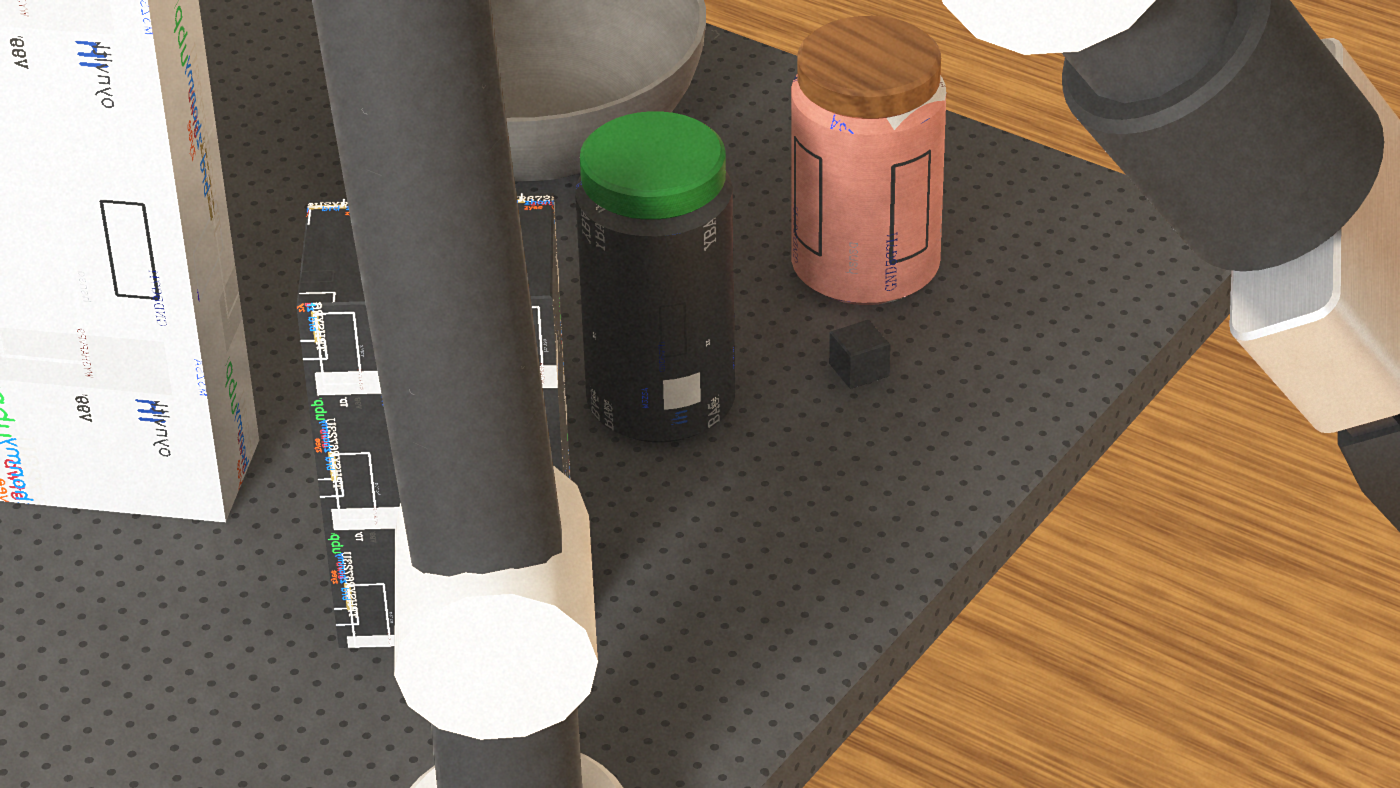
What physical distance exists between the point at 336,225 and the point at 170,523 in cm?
19.9

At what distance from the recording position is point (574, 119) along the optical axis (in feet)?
4.86

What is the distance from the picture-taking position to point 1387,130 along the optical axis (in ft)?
3.40

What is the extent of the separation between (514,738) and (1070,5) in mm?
363

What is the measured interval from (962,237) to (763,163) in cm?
11.1

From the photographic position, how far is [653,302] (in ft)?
4.42

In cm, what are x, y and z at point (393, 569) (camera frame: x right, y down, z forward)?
(-12.1, 6.9, 128.1)

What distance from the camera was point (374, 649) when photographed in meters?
1.31

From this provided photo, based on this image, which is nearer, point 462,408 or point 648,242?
point 462,408

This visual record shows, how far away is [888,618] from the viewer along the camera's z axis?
1.32 metres

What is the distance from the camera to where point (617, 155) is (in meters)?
1.34

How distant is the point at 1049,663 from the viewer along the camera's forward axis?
2.61 meters

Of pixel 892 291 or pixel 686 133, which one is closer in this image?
pixel 686 133

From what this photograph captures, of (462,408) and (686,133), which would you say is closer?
(462,408)

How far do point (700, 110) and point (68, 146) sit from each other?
1.396 ft

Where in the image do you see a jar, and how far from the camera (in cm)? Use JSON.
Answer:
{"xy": [867, 160], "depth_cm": 141.7}

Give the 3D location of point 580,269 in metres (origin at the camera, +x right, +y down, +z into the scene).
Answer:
(-0.050, -0.053, 1.368)

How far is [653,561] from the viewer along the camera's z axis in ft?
4.41
